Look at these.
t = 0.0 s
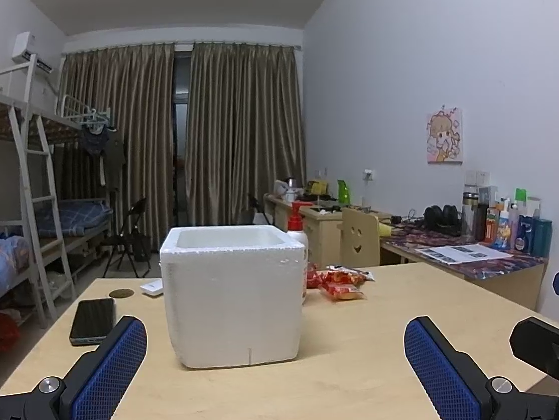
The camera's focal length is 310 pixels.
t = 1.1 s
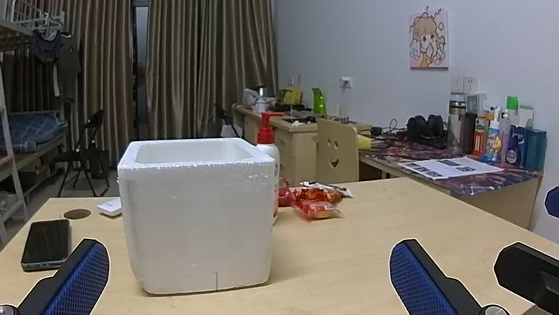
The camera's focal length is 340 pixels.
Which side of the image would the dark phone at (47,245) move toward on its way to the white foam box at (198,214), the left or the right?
Right.
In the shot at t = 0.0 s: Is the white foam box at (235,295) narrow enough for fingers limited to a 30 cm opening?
Yes.
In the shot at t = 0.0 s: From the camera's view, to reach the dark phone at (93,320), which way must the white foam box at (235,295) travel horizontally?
Left.
